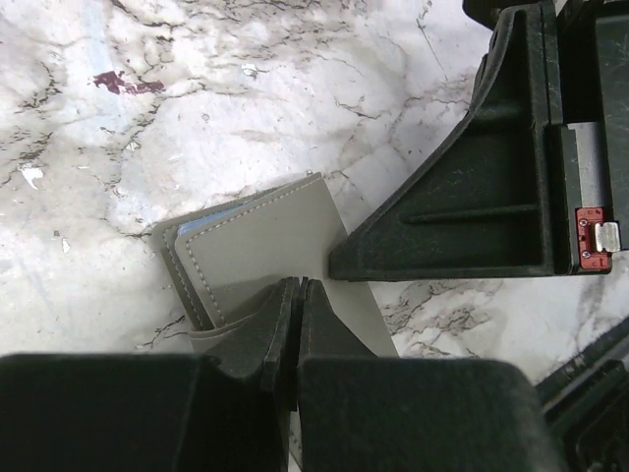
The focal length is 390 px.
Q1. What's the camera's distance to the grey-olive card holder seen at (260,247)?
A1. Maybe 14.9 cm.

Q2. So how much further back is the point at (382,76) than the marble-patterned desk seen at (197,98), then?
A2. Looks like 5.8 cm.

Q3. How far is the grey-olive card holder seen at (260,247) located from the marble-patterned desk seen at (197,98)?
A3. It's about 7.4 cm.

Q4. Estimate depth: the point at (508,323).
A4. About 25.1 cm.

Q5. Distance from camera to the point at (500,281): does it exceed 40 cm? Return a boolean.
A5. false

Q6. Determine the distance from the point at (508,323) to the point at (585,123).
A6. I'd say 16.1 cm.

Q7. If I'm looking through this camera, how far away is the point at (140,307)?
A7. Depth: 14.4 cm.

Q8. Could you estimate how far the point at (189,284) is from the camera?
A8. 14.5 cm or so.

